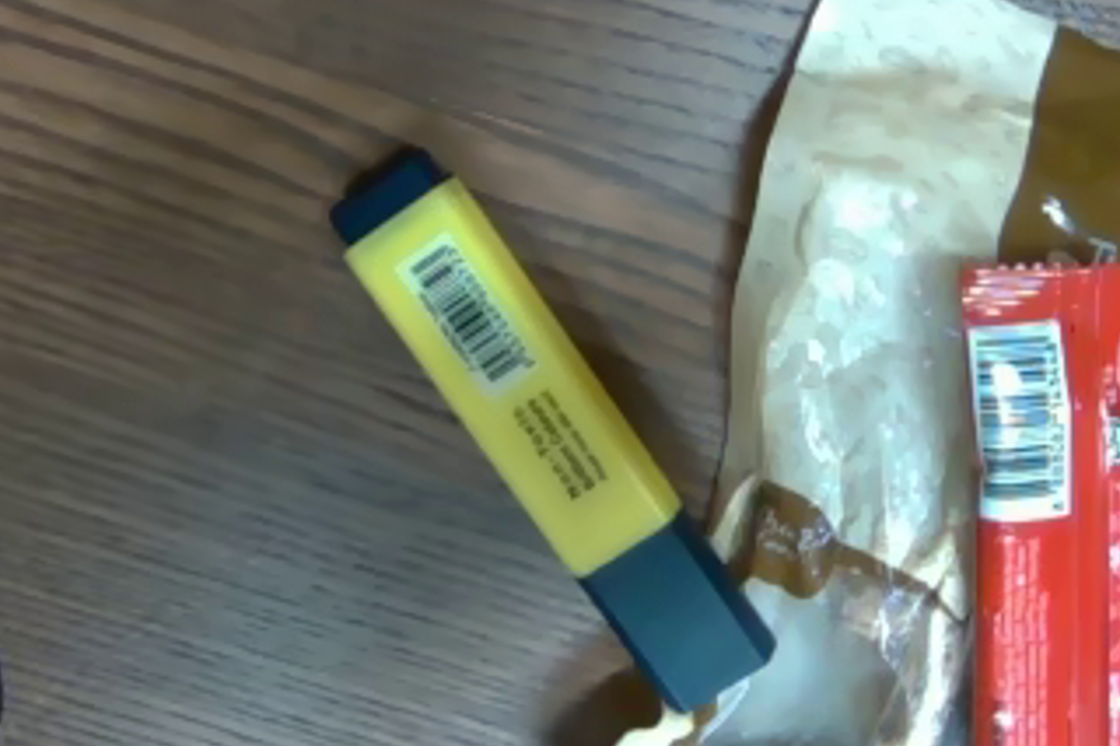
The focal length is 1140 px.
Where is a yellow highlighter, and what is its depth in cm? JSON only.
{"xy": [432, 264], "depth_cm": 20.4}
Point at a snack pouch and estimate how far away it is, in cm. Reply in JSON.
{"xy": [985, 141], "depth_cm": 20.2}
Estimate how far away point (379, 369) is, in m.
0.224
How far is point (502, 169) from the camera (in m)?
0.217
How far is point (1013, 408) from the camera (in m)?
0.186
